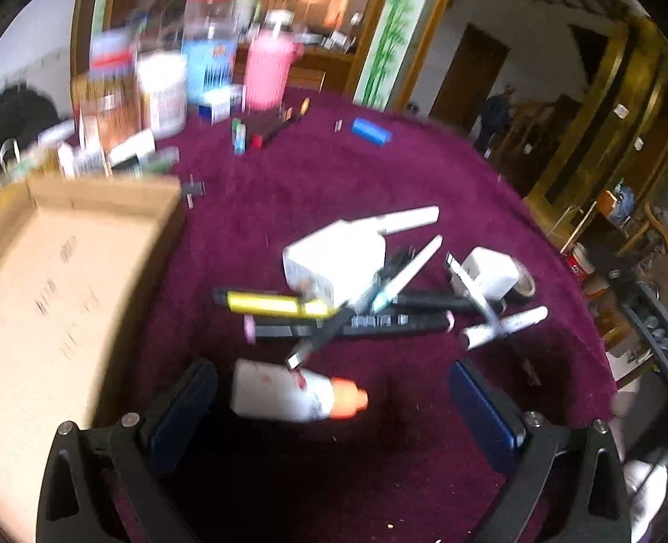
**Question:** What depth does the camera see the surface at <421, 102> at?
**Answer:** About 3.876 meters

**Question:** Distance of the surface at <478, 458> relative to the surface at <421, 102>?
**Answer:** About 5.011 meters

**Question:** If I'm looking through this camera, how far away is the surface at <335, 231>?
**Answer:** About 0.199 meters

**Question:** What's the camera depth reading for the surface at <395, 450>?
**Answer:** About 0.130 meters

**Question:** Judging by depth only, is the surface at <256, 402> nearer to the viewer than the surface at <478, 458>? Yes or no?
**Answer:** Yes

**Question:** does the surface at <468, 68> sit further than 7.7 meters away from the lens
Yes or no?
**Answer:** No

